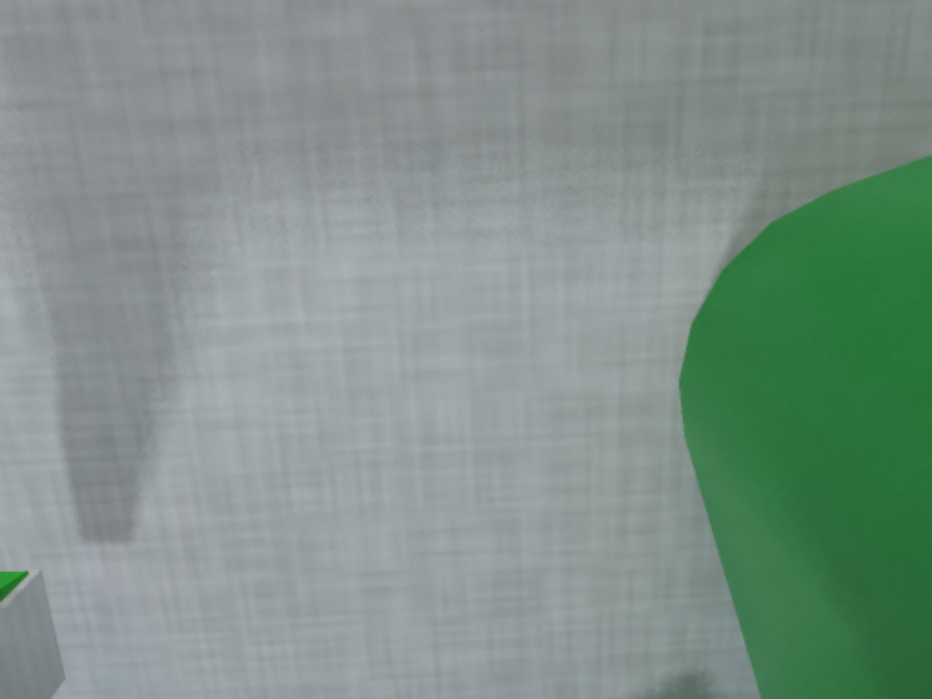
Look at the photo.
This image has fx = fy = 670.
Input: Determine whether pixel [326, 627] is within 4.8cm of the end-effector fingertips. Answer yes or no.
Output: yes
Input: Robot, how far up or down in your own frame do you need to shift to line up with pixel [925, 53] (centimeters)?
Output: up: 6.2
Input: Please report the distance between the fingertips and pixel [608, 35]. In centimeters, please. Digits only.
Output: 6.7
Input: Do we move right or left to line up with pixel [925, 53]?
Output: right
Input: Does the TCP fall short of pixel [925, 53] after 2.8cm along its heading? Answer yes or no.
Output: no
